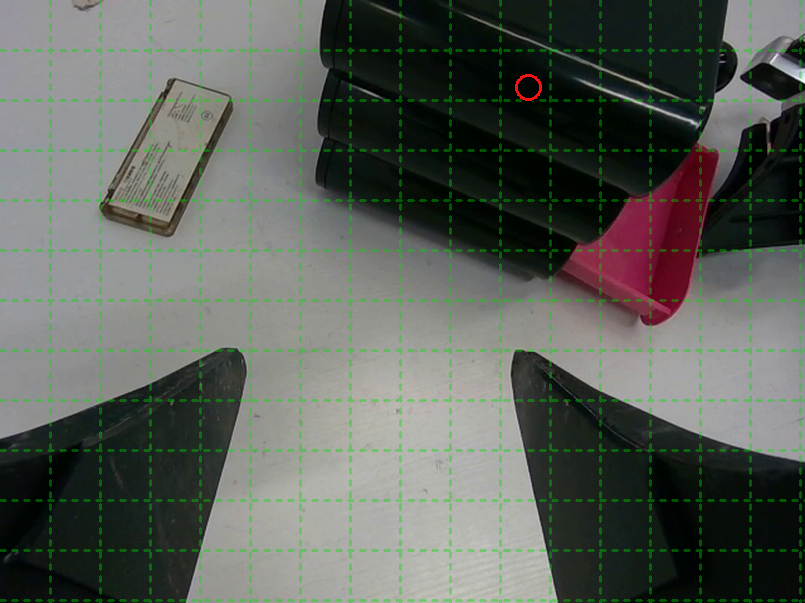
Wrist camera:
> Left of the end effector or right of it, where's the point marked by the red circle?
right
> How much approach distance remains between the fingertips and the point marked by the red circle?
6.0in
